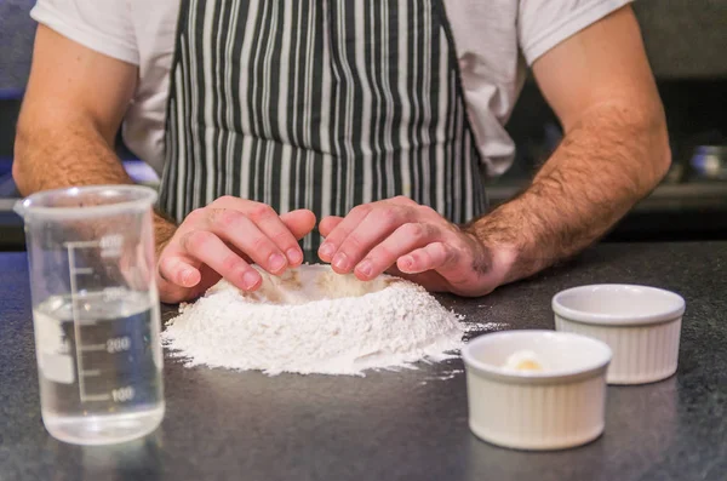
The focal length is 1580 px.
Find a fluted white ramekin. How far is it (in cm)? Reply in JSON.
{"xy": [537, 393], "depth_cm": 90.8}
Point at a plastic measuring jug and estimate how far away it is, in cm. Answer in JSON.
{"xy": [96, 311], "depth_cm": 93.1}
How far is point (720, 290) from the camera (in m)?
1.24
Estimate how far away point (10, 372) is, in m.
1.06
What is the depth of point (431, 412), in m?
0.97
